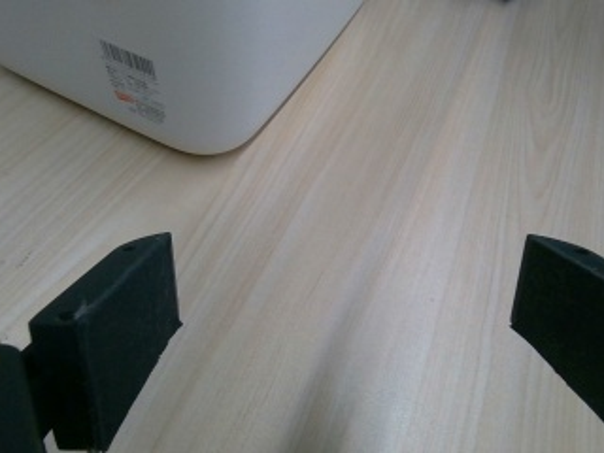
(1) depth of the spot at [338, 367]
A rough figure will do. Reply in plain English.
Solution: Depth: 172 mm.
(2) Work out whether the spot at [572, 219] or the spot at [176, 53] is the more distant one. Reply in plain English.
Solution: The spot at [572, 219] is further away.
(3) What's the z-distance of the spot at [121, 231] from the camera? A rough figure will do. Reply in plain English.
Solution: The camera is 191 mm from the spot at [121, 231].
